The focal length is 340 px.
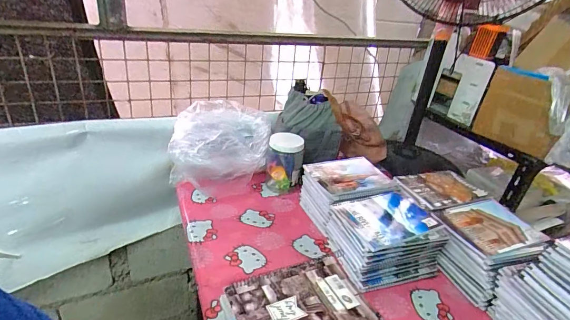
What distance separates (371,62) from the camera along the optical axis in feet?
4.002

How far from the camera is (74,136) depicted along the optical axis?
914 millimetres

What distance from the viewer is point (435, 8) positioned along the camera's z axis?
1.054 m

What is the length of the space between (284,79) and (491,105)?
0.658 meters

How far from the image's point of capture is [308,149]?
1041mm

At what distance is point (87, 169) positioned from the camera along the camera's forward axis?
37.68 inches

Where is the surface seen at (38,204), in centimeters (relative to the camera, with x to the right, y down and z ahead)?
(-67.0, 12.1, 92.7)

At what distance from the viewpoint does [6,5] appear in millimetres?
818

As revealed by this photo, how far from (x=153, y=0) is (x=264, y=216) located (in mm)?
864

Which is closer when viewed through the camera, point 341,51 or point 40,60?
point 40,60

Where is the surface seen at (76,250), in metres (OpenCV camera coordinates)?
(-0.606, 0.263, 0.992)

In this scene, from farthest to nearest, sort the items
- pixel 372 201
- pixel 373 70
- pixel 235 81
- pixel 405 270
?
1. pixel 373 70
2. pixel 235 81
3. pixel 372 201
4. pixel 405 270

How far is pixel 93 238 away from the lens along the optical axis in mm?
1006

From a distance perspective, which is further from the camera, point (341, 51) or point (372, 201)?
point (341, 51)

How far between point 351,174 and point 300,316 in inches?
18.46

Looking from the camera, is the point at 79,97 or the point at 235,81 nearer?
the point at 79,97

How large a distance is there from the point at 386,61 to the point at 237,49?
0.564 m

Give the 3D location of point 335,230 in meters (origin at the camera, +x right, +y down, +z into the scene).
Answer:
(0.115, 0.160, 0.770)

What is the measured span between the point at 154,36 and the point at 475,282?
3.067ft

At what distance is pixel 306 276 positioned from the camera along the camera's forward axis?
55.8 cm

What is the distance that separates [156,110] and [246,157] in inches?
12.32

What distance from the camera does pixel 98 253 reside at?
102.1cm

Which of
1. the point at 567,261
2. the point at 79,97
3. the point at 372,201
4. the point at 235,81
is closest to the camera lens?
the point at 567,261
